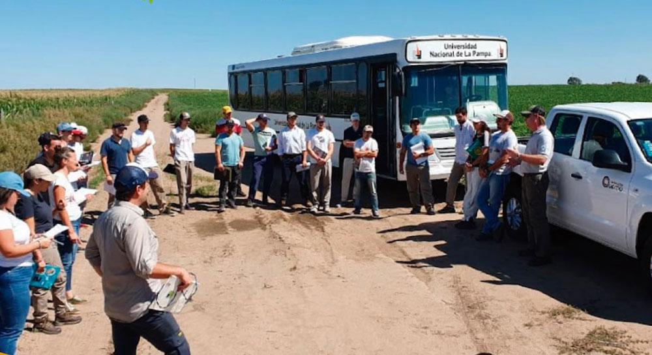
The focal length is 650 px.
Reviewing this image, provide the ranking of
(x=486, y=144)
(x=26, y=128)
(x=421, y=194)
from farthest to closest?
(x=26, y=128), (x=421, y=194), (x=486, y=144)

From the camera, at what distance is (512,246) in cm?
912

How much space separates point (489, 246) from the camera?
9.14m

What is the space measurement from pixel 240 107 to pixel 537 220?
14.3 meters

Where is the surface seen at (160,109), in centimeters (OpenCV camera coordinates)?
(-1683, -687, 6600)

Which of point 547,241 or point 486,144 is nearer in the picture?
point 547,241

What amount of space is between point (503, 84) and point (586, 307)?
21.9 ft

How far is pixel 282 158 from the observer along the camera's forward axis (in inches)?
492

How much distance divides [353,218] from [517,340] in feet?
18.8

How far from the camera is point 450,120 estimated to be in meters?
12.2

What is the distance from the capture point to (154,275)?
12.9 feet

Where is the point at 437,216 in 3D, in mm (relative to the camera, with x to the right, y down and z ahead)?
(1927, 680, 11172)

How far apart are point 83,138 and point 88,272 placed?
8.49 feet

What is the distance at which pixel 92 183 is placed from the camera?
1551cm

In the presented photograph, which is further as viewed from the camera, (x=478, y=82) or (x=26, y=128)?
(x=26, y=128)

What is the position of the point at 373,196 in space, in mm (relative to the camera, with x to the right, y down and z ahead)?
(822, 323, 11273)

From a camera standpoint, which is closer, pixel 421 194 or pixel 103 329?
pixel 103 329

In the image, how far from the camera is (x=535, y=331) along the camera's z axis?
604 centimetres

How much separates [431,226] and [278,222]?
103 inches

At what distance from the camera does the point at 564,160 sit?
8203 mm

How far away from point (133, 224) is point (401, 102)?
8562 mm

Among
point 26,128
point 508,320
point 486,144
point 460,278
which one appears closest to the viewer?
point 508,320

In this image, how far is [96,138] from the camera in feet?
95.9
